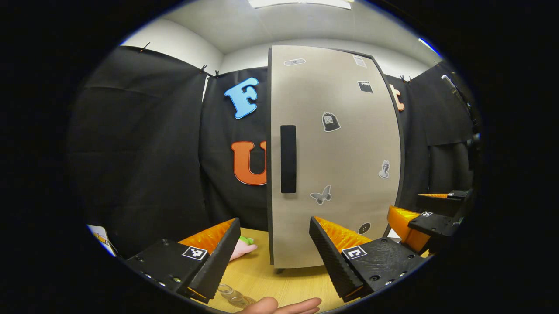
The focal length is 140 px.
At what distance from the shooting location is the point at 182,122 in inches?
28.05

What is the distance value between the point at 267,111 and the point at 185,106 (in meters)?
0.76

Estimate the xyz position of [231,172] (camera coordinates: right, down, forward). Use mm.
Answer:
(-291, 91, 816)

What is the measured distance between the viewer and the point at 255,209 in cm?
78.0

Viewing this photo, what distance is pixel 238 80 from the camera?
2.899ft

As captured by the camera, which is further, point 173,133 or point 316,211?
point 173,133

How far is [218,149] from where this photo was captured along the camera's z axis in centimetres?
83.4

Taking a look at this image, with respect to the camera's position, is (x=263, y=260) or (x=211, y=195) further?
(x=211, y=195)

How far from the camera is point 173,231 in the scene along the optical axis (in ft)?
1.92

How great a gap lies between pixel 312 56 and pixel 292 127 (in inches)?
11.40

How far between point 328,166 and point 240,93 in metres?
0.88

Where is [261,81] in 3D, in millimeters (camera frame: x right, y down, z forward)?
(-122, -639, 862)

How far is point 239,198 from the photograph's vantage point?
0.80 m

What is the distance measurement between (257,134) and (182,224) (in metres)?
0.84

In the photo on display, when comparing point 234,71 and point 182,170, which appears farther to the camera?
point 234,71

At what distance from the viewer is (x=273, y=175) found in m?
0.32

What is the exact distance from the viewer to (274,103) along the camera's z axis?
323mm

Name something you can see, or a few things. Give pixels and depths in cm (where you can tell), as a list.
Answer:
- cabinet door [336, 152]: 29.9 cm
- coaster [233, 295]
